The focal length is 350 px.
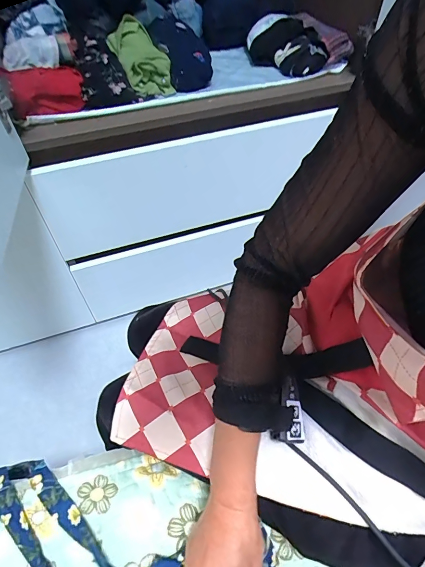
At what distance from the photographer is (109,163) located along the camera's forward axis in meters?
0.71

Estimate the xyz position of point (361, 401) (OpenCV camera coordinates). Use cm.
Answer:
(15.1, 11.9, 35.7)

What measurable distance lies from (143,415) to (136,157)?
1.720ft

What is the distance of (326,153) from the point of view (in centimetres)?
25.3

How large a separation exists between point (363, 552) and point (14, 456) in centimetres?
82.1

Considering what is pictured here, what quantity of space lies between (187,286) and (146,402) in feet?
2.25

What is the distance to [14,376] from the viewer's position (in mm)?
973

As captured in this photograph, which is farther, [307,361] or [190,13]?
[190,13]

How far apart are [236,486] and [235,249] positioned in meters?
0.78

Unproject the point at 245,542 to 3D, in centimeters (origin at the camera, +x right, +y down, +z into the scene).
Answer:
(2.9, 22.7, 31.1)

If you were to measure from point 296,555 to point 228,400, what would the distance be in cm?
21.6

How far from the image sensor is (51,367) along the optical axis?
3.310 feet

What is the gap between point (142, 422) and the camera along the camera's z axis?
0.41 metres

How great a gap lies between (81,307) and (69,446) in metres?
0.36

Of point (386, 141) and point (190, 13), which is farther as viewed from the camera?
point (190, 13)

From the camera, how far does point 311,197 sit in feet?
0.87

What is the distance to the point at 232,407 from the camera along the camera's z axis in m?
0.33

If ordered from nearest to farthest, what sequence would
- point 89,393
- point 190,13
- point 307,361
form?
1. point 307,361
2. point 190,13
3. point 89,393

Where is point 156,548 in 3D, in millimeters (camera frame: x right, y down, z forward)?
(-62, 290, 388)

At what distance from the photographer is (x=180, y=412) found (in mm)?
410

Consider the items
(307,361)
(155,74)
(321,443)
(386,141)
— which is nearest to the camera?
(386,141)

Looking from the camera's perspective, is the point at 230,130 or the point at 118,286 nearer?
the point at 230,130

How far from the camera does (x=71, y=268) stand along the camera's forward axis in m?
0.88
